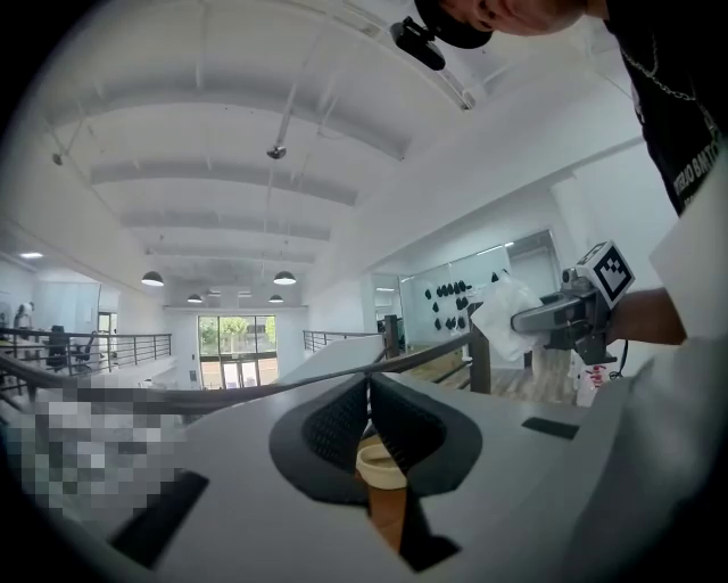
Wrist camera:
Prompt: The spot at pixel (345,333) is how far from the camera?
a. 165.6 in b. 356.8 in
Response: a

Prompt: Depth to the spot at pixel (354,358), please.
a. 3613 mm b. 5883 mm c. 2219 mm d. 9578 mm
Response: c

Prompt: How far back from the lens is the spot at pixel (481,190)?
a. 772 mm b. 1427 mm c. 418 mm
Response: b

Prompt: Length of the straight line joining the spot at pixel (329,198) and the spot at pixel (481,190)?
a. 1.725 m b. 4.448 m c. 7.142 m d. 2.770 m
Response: d

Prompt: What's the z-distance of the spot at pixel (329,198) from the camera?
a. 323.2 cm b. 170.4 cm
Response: a

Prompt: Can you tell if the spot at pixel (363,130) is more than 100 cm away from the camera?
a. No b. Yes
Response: b

